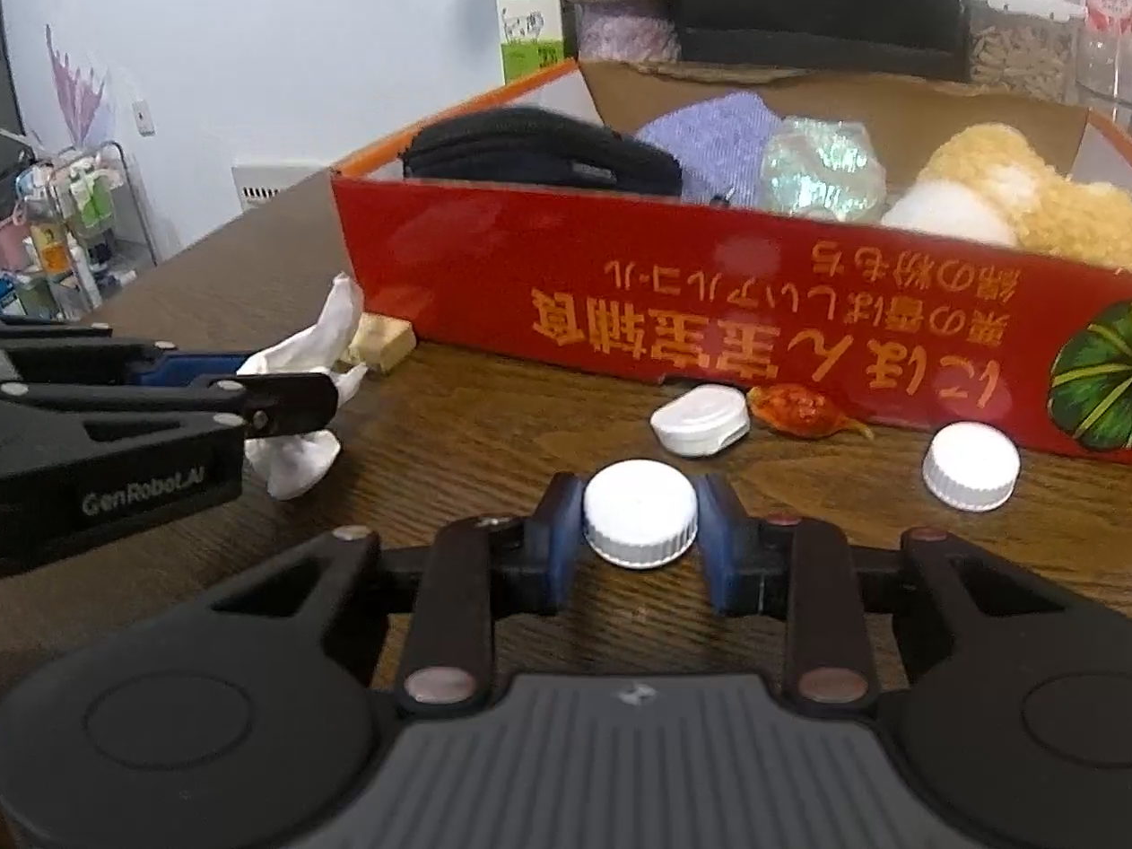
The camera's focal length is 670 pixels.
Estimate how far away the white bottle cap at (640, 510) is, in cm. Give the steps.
True size ≈ 2.6 cm
Edges: (640, 459), (640, 569)
Apparent size = 569 − 459 = 110 px
Depth = focal length × true size / apparent size = 670 × 2.6 / 110 = 15.8 cm
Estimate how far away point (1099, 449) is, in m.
0.18
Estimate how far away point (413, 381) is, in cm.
24.6
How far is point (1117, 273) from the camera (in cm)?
15.0
